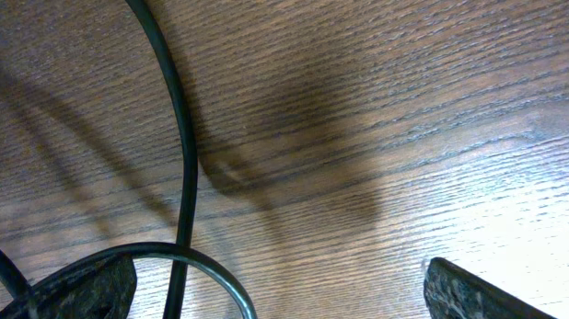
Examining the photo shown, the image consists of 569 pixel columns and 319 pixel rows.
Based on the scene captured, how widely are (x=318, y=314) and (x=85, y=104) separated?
0.138 metres

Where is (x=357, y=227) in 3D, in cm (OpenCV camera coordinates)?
(3.0, 2.8, 12.1)

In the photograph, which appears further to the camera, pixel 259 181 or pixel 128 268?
pixel 259 181

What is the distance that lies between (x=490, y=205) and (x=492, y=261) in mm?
24

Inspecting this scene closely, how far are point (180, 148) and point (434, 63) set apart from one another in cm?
10.3

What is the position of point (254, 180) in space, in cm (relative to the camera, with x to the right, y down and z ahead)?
(-1.2, 0.9, 12.4)

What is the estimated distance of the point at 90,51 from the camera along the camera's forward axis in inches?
4.82

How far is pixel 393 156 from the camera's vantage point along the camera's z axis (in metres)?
0.113

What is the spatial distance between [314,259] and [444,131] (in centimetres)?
7.2

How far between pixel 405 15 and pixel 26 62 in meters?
0.156

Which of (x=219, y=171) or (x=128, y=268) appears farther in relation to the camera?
(x=219, y=171)

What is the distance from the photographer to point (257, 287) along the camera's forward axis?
134 mm

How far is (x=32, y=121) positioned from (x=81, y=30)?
1.92 inches

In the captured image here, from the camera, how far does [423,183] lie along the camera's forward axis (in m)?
0.114

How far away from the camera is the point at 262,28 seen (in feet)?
0.363

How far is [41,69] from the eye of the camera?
128mm

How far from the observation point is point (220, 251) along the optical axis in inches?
5.25

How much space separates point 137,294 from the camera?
145 millimetres

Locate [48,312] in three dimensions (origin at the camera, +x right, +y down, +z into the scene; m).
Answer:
(-0.048, 0.031, 0.060)

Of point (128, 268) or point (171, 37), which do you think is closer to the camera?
point (128, 268)

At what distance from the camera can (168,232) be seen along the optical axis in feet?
0.444
